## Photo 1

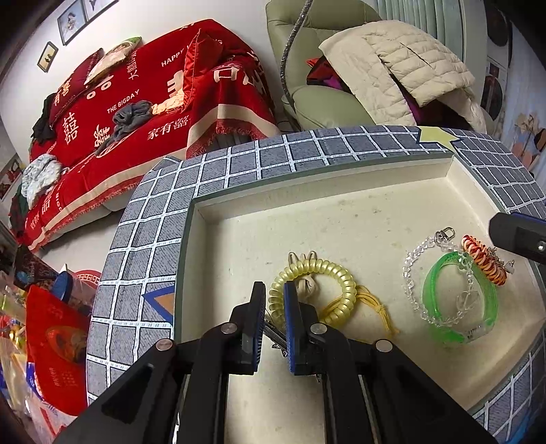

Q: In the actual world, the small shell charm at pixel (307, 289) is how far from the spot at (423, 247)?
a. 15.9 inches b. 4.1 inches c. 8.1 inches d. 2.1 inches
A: b.
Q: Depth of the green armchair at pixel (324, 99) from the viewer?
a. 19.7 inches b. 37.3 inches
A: a.
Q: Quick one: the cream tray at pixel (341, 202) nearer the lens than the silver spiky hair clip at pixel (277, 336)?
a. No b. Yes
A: a.
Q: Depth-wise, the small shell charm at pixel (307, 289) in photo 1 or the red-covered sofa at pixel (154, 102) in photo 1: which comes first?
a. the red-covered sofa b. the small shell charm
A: b.
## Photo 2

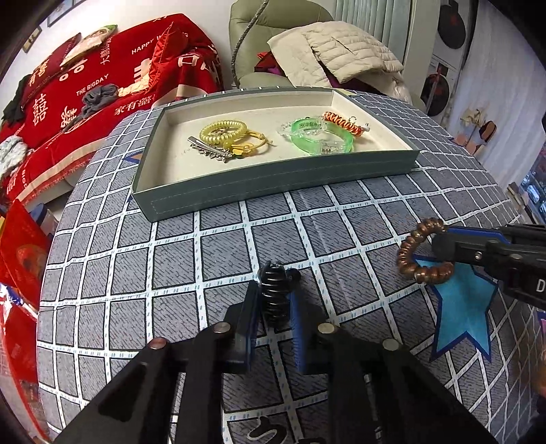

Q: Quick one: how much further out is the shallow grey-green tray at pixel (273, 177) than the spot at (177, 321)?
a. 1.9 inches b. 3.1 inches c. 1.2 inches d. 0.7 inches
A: a.
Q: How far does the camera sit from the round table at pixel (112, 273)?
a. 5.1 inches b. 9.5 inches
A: a.
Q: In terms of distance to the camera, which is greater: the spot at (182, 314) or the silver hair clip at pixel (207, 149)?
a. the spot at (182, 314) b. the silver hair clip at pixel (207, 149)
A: b.
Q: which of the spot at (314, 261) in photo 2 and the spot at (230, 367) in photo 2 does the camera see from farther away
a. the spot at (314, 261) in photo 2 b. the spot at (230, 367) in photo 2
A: a.
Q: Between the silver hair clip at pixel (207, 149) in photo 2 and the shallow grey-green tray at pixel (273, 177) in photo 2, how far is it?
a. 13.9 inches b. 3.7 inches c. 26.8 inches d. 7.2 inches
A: b.
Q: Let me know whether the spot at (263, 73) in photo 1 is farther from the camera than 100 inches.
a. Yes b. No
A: b.
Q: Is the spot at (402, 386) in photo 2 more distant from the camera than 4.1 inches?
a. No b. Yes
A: a.
